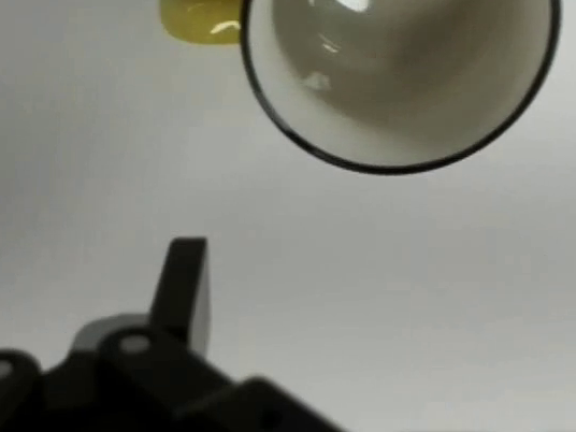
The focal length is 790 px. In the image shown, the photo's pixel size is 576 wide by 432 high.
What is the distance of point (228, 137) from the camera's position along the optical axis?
0.353m

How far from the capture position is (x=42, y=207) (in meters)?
0.377

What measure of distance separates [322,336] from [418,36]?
16.8 centimetres

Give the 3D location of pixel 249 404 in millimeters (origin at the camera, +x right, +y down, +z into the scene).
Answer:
(-5, 23, 96)

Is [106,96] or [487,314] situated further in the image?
[487,314]

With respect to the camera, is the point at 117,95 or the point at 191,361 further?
the point at 117,95

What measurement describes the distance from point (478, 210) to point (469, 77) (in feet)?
0.321

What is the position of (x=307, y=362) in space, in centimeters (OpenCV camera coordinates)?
(1.0, 7.7, 41.8)

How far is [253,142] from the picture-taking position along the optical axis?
0.354 meters

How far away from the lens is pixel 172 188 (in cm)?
36.8

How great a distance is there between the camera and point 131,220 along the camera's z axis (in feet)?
1.242

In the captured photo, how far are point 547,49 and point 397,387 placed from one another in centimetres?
23.6

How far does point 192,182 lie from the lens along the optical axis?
366 mm

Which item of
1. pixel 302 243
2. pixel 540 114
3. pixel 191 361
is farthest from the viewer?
pixel 302 243

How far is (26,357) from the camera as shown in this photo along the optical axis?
0.114 m

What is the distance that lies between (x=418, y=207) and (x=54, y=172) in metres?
0.171

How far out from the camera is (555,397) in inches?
16.60

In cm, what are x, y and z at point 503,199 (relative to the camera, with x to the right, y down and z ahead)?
(9.9, -0.8, 36.4)

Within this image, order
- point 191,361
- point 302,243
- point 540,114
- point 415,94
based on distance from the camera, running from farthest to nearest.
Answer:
point 302,243 > point 540,114 > point 415,94 > point 191,361

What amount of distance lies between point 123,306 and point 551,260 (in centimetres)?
21.3

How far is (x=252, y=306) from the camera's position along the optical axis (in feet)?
1.316

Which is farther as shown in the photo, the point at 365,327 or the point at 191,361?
the point at 365,327

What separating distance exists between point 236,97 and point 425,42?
0.278 feet
